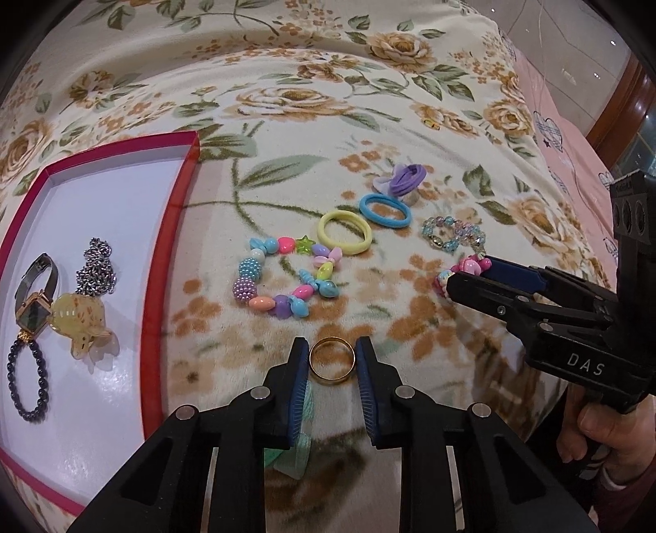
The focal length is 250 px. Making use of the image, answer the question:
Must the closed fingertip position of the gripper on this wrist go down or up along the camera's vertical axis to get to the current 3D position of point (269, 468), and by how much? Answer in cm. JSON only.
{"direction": "down", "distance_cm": 5.0}

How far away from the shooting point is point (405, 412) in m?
0.071

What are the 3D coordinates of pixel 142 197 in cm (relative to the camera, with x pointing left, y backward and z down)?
(15.5, -15.7, -6.9)

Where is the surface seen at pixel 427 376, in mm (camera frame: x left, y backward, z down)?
(-53, -125, 53)

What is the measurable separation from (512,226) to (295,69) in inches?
16.62

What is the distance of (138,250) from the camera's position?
137 millimetres

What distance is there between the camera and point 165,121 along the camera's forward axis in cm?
21.6

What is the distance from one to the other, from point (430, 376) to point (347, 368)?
4.7cm

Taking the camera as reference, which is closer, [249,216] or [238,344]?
[238,344]

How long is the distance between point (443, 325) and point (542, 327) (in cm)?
7.0

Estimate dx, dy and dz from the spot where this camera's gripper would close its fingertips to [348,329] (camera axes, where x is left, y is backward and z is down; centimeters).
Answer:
(-0.9, -0.5, -0.8)

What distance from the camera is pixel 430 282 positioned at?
0.162 metres

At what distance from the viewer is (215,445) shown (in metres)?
0.063

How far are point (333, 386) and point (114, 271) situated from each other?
6.28 inches

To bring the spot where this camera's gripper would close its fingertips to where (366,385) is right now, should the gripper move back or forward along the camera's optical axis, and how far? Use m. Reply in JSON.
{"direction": "back", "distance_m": 0.043}

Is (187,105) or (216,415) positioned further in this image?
(187,105)

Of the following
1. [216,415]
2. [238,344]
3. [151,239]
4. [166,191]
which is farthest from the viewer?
[166,191]

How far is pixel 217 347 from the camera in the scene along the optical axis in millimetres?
119

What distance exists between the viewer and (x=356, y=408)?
0.367ft

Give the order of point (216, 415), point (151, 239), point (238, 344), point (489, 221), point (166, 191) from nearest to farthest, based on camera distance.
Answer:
point (216, 415) < point (238, 344) < point (151, 239) < point (166, 191) < point (489, 221)

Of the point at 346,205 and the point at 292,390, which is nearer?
the point at 292,390

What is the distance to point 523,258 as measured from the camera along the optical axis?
19.9 cm

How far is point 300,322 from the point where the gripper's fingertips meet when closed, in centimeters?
2.1

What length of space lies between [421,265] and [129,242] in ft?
0.689

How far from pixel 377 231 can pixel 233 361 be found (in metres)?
0.130

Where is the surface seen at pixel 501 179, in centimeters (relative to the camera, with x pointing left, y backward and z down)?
(-24.1, -28.0, -14.3)

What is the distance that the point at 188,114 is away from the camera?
0.226 metres
